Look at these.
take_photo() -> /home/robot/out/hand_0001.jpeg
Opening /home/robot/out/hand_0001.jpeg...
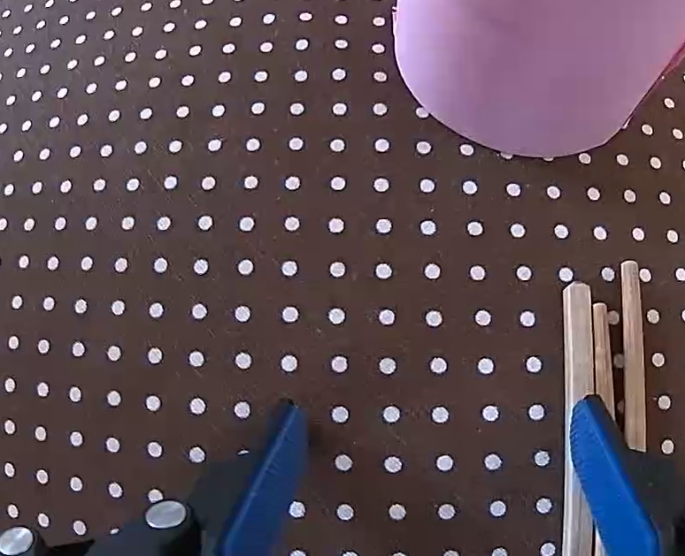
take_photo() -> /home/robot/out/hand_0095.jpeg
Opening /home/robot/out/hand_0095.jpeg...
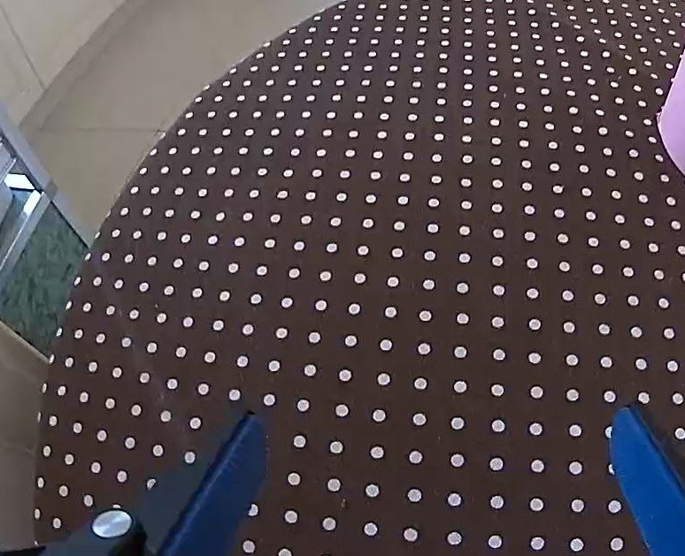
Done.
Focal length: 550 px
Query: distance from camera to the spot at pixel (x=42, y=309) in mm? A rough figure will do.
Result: 777 mm
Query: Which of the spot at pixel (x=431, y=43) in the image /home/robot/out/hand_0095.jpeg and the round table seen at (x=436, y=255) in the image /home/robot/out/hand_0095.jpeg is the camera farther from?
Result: the spot at pixel (x=431, y=43) in the image /home/robot/out/hand_0095.jpeg
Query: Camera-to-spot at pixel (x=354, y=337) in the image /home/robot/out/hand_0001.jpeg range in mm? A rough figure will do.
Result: 132 mm
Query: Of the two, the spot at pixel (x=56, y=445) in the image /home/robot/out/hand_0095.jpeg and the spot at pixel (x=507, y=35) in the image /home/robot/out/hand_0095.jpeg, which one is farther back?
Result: the spot at pixel (x=507, y=35) in the image /home/robot/out/hand_0095.jpeg
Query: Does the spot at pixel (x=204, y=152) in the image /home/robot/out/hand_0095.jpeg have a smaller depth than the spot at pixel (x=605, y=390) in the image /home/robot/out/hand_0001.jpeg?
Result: no
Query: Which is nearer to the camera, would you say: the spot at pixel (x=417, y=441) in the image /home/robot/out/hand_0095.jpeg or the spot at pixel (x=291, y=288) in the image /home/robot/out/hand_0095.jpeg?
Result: the spot at pixel (x=417, y=441) in the image /home/robot/out/hand_0095.jpeg
